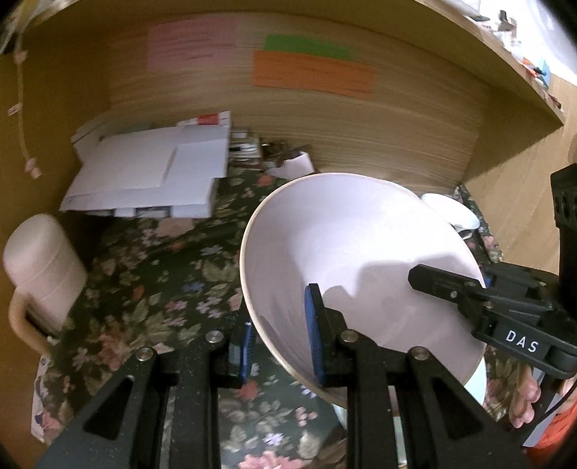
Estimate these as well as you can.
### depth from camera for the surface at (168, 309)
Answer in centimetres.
About 23.6 cm.

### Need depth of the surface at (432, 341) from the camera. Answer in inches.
About 4.6 in.

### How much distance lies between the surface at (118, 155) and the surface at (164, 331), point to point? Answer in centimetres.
About 22.6 cm.

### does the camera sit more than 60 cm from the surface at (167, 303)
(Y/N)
N.

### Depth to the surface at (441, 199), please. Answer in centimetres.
About 45.4 cm.

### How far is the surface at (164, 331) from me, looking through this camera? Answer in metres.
About 0.212 m.

